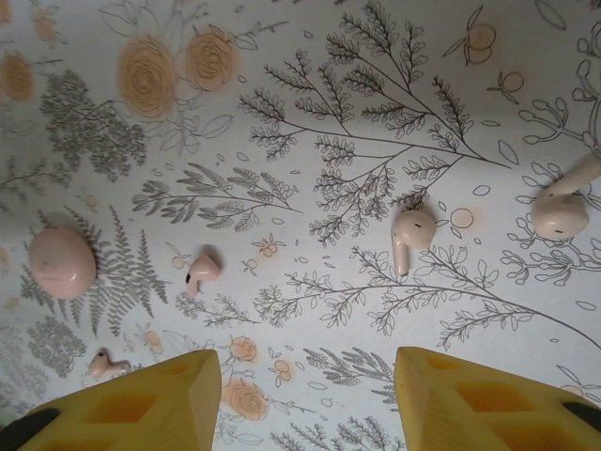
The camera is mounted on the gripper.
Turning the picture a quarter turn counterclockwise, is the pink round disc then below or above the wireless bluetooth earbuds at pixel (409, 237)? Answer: below
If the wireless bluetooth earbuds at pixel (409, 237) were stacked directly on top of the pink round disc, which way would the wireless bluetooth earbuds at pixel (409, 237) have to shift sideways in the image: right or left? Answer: left
